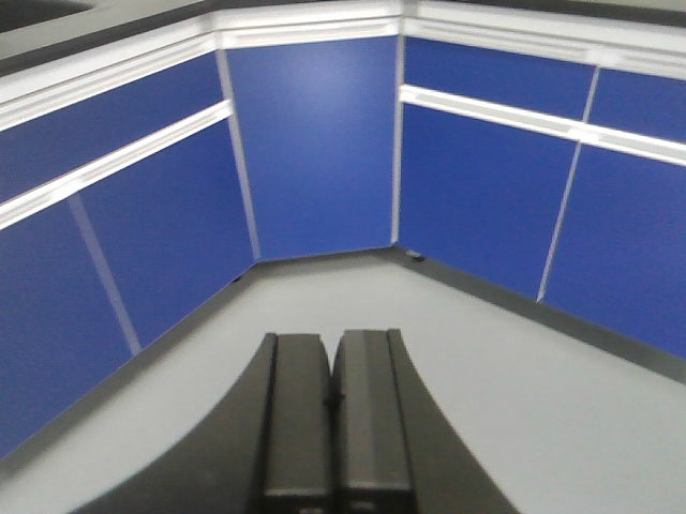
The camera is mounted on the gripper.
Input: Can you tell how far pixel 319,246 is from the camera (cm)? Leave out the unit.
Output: 140.2
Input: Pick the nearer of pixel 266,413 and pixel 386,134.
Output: pixel 266,413
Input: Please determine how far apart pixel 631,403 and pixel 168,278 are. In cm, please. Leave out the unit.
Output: 100.5
